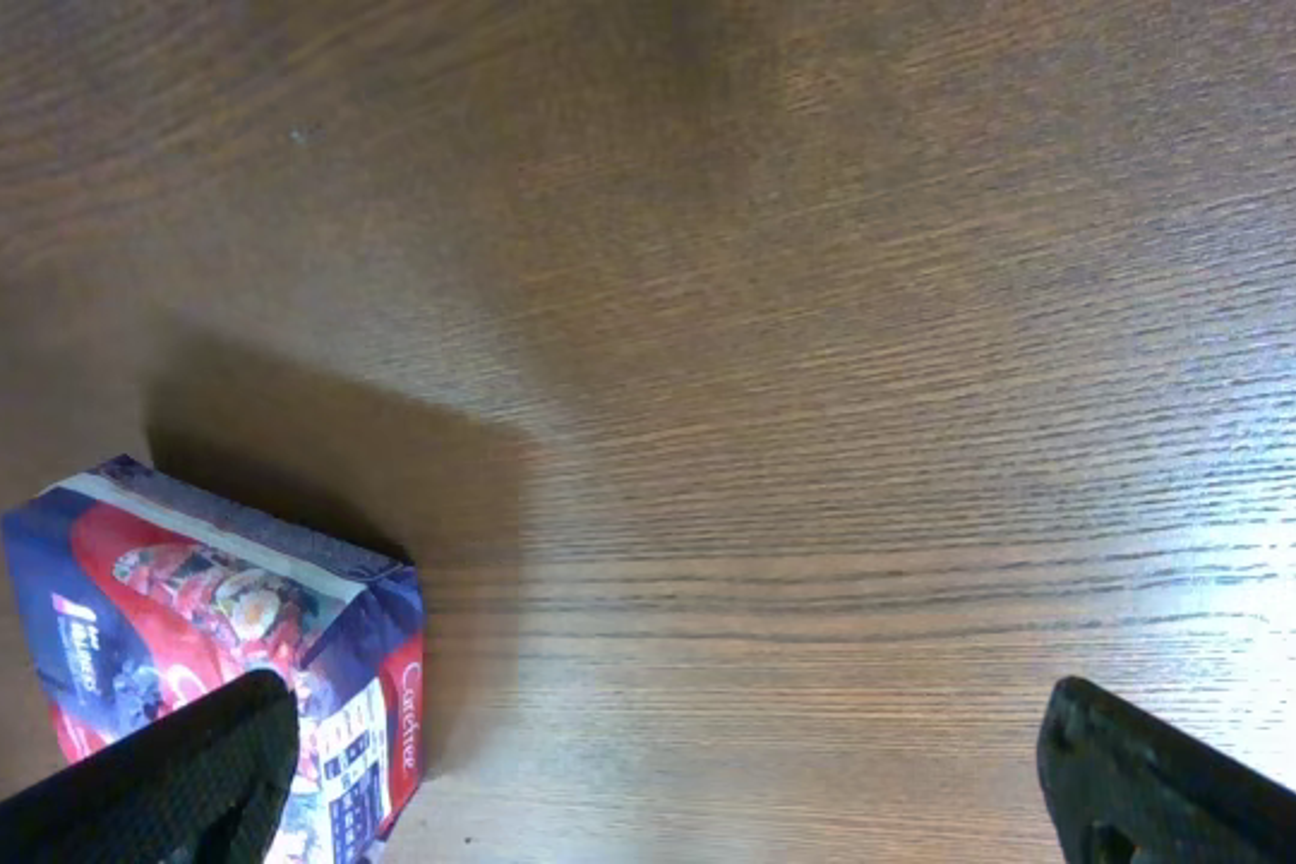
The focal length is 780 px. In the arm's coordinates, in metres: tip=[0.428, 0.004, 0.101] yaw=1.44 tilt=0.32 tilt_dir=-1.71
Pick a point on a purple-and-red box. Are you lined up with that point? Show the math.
Purple-and-red box: pixel (183, 591)
Where the gripper would land: (808, 399)
Offset right in the picture ≈ -0.165 m
Offset up in the picture ≈ -0.064 m
Picture right, in the arm's axes = (cos(yaw), sin(yaw)) = (cos(1.44), sin(1.44)) = (0.130, 0.991)
Picture up, in the arm's axes = (-sin(yaw), cos(yaw)) = (-0.991, 0.130)
Move = offset right × picture right + offset up × picture up = -0.165 × (0.130, 0.991) + (-0.064) × (-0.991, 0.130) = (0.042, -0.172) m
New position = tip + move = (0.428, 0.004) + (0.042, -0.172) = (0.470, -0.168) m
Distance to move = √(0.042² + (-0.172)²) = 0.177 m
Lined up (within 0.02 m)? 0.177 ≥ 0.02, so no
